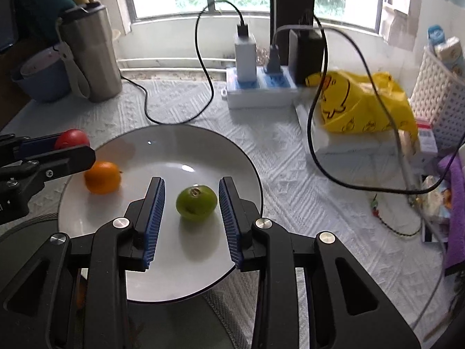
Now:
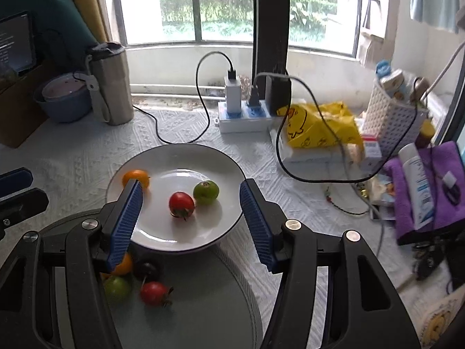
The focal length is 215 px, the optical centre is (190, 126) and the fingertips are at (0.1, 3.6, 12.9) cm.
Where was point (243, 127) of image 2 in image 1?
[259, 101]
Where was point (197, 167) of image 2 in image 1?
[189, 160]
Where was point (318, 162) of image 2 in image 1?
[360, 155]
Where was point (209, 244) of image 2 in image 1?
[201, 292]
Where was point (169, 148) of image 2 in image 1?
[153, 131]
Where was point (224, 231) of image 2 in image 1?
[224, 272]
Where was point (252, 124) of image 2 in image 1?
[271, 98]
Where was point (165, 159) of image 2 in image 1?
[145, 147]
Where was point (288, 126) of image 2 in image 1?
[323, 102]
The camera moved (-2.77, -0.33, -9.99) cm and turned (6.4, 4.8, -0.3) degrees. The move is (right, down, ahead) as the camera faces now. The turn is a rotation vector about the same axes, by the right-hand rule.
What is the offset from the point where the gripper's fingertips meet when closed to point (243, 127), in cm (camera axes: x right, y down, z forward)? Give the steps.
Same point in image 1: (259, 101)
Lens distortion: small
With the camera's turn undone = (259, 101) rotated by (-6.4, -4.8, 0.3) degrees = (239, 126)
Parallax in x = 239 - 243 = -4 px, too small to triangulate
Estimated depth ≈ 37.5 cm
Right of the camera ≈ 9.5 cm
Down from the camera ≈ 0.2 cm
From the fingertips = (right, down, depth) - fingertips = (9.5, 0.2, 37.5) - (0.1, 3.6, 12.9) = (9.4, -3.4, 24.6) cm
Between the fingers? no
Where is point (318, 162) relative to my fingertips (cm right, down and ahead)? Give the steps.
Same point in image 1: (360, 155)
Lens distortion: too large to triangulate
Estimated depth ≈ 28.8 cm
Right of the camera ≈ 19.8 cm
Down from the camera ≈ 5.6 cm
From the fingertips = (right, down, depth) - fingertips = (19.8, 5.6, 28.8) - (0.1, 3.6, 12.9) = (19.7, 2.0, 15.9) cm
Between the fingers? no
